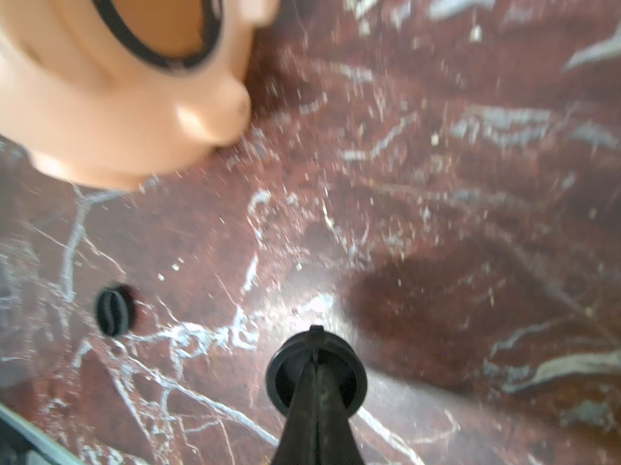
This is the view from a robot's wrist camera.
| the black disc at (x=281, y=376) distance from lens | 9.9 centimeters. |
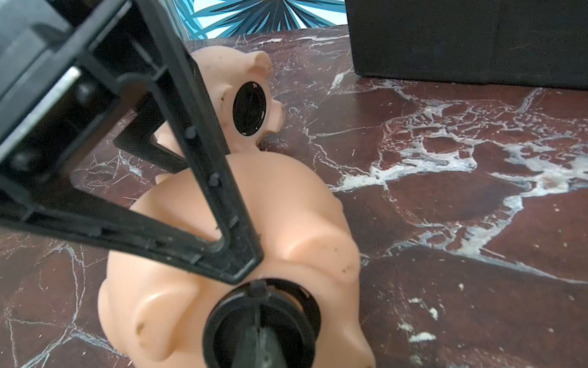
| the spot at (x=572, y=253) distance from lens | 17.5 centimeters. |
